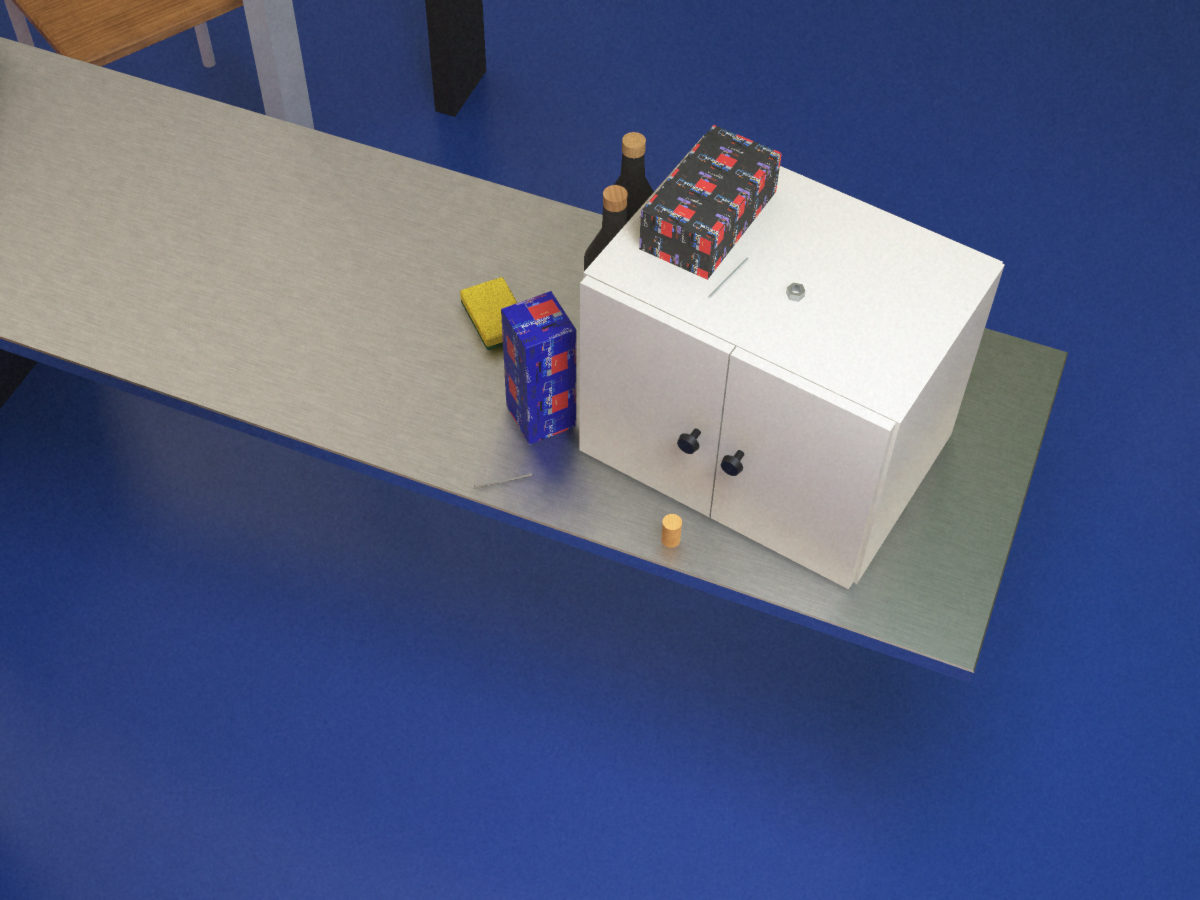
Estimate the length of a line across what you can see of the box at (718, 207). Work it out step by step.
Actual size ≈ 10.7 cm
Opposite edges: (673, 172), (746, 228)
Size in pixels = sqrt((746 - 673)^2 + (228 - 172)^2) = 92 px
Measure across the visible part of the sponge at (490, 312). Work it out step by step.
Actual size ≈ 7.1 cm
Opposite edges: (472, 322), (515, 299)
Size in pixels = sqrt((515 - 472)^2 + (322 - 299)^2) = 49 px
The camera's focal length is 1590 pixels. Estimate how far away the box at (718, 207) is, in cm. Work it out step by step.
Depth = focal length * actual size / size in pixels = 1590 * 10.7 / 92 = 184.9 cm
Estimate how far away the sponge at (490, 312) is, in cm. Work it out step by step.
Depth = focal length * actual size / size in pixels = 1590 * 7.1 / 49 = 230.4 cm
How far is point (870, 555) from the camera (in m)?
1.970
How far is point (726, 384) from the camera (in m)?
1.821
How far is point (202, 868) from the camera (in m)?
2.482
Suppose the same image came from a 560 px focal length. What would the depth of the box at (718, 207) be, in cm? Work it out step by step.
Depth = focal length * actual size / size in pixels = 560 * 10.7 / 92 = 65.1 cm
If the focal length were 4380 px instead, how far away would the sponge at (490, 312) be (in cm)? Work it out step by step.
Depth = focal length * actual size / size in pixels = 4380 * 7.1 / 49 = 634.7 cm
